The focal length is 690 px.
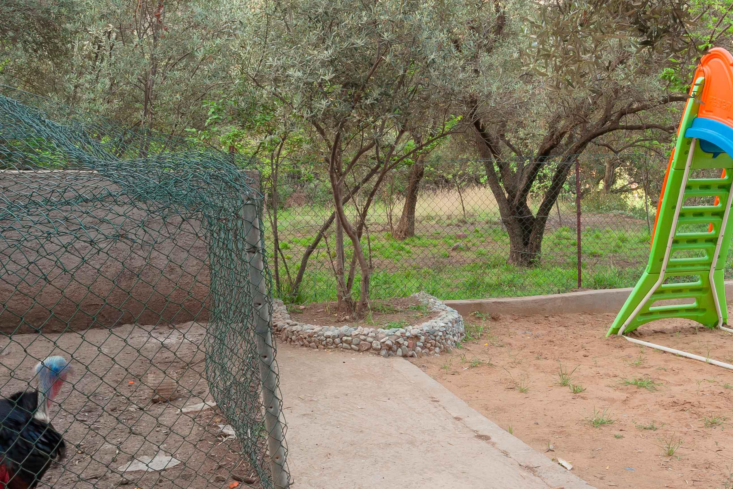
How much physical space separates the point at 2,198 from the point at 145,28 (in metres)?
6.37

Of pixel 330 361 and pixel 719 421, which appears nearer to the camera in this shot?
pixel 719 421

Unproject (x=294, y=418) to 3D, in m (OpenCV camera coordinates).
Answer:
(-0.47, 1.18, 4.76)

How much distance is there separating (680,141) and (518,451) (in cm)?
382

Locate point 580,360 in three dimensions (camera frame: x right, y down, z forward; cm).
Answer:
(200, 107, 629)

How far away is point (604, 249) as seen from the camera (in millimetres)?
11526

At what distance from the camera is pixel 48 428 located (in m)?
2.86

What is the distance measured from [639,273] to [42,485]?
7.99 metres

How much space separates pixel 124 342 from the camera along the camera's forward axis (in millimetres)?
3926

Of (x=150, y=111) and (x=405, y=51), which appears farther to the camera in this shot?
(x=150, y=111)

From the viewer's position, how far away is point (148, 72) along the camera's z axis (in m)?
9.95

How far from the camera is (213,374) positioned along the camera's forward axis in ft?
16.8

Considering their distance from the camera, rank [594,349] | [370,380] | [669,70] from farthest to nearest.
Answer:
1. [669,70]
2. [594,349]
3. [370,380]

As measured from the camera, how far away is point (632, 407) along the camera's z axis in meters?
5.08

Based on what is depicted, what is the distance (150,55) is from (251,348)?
25.7 feet

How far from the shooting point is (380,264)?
10.3 metres

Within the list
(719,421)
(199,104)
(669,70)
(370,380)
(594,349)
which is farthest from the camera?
(199,104)

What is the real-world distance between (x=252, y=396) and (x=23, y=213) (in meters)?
1.65

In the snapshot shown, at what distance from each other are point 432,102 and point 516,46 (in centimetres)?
185

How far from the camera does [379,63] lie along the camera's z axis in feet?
21.2

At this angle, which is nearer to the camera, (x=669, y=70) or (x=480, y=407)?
(x=480, y=407)

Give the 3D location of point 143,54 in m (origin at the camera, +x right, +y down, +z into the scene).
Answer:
(-3.10, -2.69, 10.05)

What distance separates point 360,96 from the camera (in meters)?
6.57
